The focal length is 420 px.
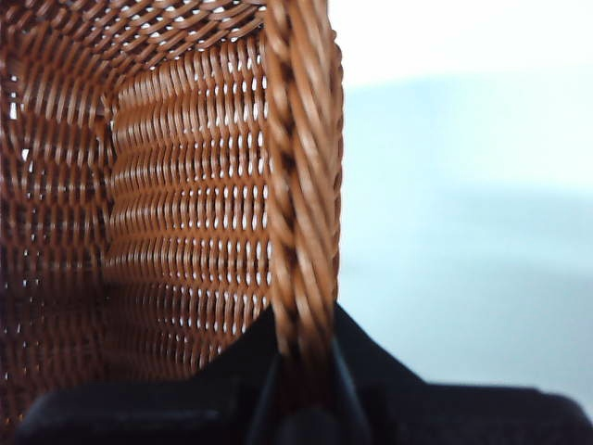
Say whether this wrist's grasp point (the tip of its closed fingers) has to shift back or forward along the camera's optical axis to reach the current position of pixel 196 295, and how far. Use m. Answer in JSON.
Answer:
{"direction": "forward", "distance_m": 0.080}

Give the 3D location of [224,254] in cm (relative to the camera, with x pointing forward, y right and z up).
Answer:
(19.5, -3.7, -1.6)

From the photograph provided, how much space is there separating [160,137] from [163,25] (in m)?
0.06

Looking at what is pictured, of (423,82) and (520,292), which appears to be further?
(423,82)

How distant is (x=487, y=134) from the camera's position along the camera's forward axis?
299 millimetres

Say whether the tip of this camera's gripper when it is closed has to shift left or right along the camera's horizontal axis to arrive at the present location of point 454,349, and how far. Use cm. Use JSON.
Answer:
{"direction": "right", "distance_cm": 9.3}

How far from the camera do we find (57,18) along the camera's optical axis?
20.4 centimetres

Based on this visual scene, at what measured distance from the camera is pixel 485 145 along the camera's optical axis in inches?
11.70

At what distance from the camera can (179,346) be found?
0.21 meters

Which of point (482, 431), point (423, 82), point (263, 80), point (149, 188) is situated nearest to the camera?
point (482, 431)

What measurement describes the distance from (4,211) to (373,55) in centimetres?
29.6

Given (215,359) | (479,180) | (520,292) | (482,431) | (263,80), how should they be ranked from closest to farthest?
(482,431) < (215,359) < (263,80) < (520,292) < (479,180)

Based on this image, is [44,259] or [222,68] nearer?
[222,68]

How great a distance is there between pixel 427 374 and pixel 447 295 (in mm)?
52

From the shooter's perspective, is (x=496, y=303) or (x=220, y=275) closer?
(x=220, y=275)

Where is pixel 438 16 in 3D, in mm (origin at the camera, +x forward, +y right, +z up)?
(349, 112, 171)

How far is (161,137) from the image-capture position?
22.2 centimetres

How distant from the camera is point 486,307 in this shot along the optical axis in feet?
0.86

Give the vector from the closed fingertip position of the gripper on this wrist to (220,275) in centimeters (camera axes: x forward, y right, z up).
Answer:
(7.3, -4.0, 0.4)

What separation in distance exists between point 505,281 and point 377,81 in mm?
191

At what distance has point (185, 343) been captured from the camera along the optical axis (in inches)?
8.10

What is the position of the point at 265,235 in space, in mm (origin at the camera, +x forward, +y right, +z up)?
(182, -17, -6)

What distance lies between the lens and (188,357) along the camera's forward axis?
205mm

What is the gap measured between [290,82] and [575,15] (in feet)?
1.01

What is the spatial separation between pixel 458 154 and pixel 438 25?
12.1 centimetres

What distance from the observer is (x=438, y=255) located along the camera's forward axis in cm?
28.5

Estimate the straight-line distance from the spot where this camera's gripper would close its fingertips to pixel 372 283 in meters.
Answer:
0.18
